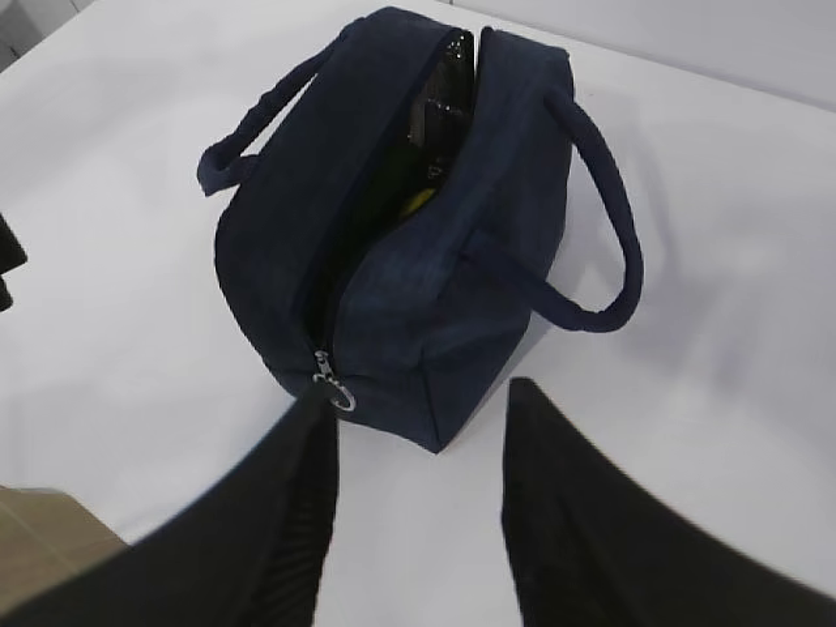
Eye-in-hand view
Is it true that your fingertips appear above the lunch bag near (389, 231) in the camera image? no
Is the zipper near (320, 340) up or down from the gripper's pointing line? down
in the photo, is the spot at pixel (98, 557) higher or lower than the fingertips lower
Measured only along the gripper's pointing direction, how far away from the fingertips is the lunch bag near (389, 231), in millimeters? roughly 199 millimeters
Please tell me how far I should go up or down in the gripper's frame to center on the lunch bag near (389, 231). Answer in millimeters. down: 31 millimeters
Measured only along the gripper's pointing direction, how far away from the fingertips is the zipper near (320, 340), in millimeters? roughly 196 millimeters
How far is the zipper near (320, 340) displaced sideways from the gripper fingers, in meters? left: 0.05 meters
